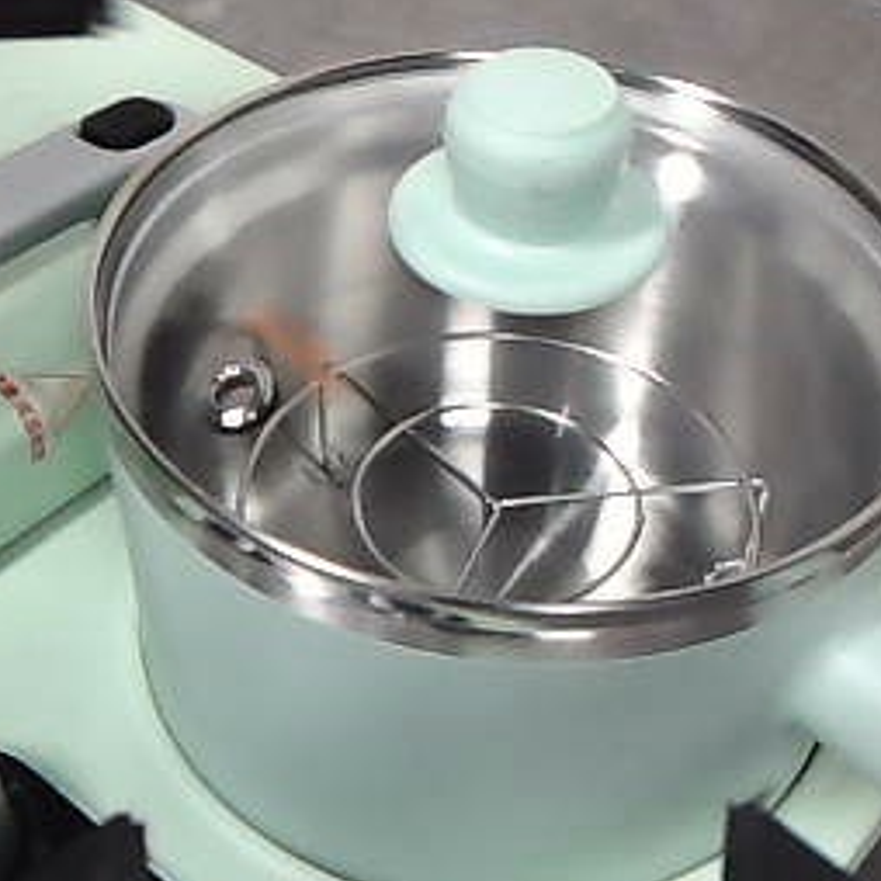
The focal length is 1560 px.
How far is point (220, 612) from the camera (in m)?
0.262
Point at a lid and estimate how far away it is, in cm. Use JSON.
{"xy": [383, 414], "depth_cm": 33.9}
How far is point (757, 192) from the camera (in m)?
0.318
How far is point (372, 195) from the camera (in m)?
0.326
